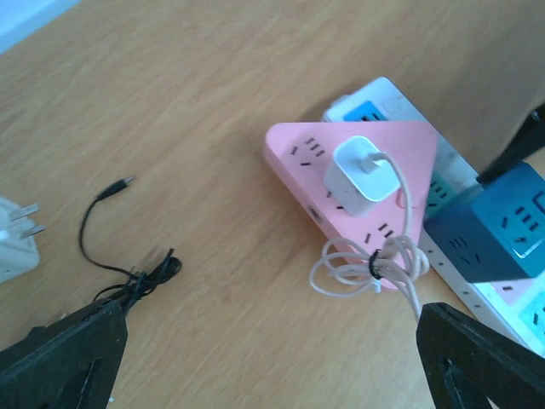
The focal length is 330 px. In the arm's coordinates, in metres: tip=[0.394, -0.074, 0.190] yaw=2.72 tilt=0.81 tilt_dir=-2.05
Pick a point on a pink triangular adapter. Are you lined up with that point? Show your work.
Pink triangular adapter: at (308, 177)
Spot straight below the gripper: (257, 324)
Gap right in the picture ≈ 0.034 m
Gap up in the picture ≈ 0.103 m
Picture right, in the arm's axes = (cos(yaw), sin(yaw)) = (cos(2.72), sin(2.72)) = (-0.912, 0.409)
Picture up, in the arm's axes = (-sin(yaw), cos(yaw)) = (-0.409, -0.912)
Move = gap right · picture right + gap up · picture up = 0.034 · (-0.912, 0.409) + 0.103 · (-0.409, -0.912) = (-0.073, -0.080) m
Goal = tip + move = (0.394, -0.074) + (-0.073, -0.080) = (0.321, -0.154) m
Distance to move = √((-0.073)² + (-0.080)²) = 0.108 m
Lined up (within 0.02 m)? 0.108 ≥ 0.02, so no
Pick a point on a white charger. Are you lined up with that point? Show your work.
White charger: at (362, 175)
Spot straight below the gripper: (257, 324)
Gap right in the picture ≈ 0.059 m
Gap up in the picture ≈ 0.087 m
Picture right, in the arm's axes = (cos(yaw), sin(yaw)) = (cos(2.72), sin(2.72)) = (-0.912, 0.409)
Picture up, in the arm's axes = (-sin(yaw), cos(yaw)) = (-0.409, -0.912)
Move = gap right · picture right + gap up · picture up = 0.059 · (-0.912, 0.409) + 0.087 · (-0.409, -0.912) = (-0.089, -0.055) m
Goal = tip + move = (0.394, -0.074) + (-0.089, -0.055) = (0.305, -0.129) m
Distance to move = √((-0.089)² + (-0.055)²) = 0.105 m
Lined up (within 0.02 m)? 0.105 ≥ 0.02, so no
